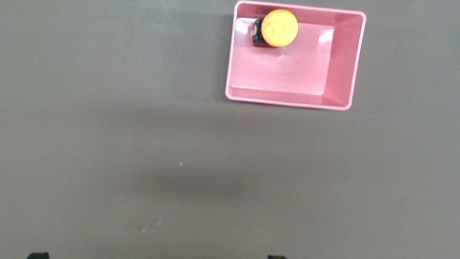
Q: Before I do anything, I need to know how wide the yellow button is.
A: 1.5 inches
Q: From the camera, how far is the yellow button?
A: 15.4 inches
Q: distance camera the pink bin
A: 18.8 inches
